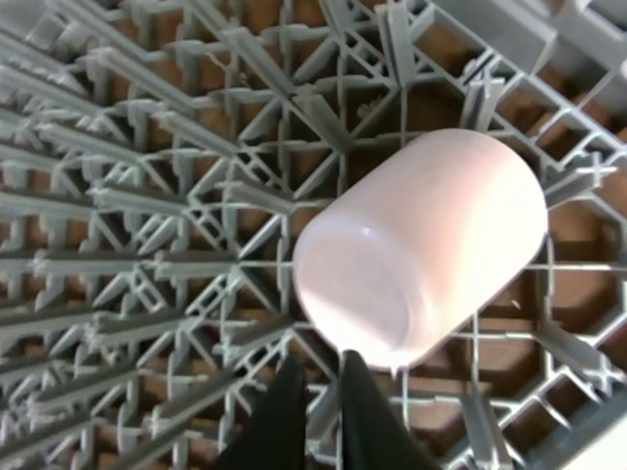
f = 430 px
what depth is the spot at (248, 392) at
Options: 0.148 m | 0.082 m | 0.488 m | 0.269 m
0.269 m
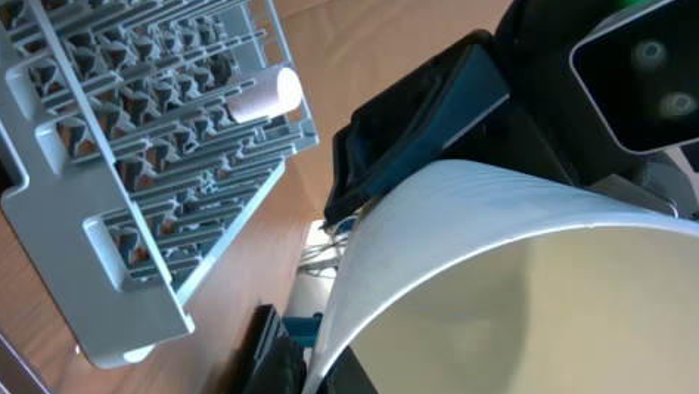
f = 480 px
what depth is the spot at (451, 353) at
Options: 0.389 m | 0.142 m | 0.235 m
0.142 m
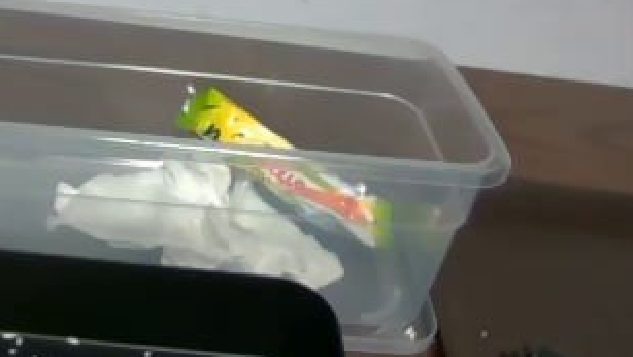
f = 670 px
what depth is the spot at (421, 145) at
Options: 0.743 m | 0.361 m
0.361 m
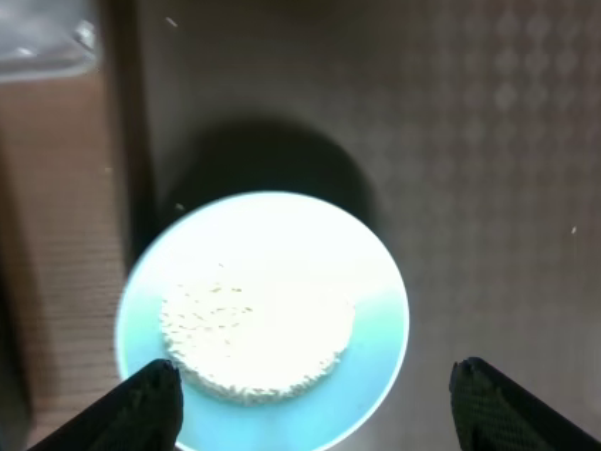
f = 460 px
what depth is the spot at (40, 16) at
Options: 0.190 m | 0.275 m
0.190 m
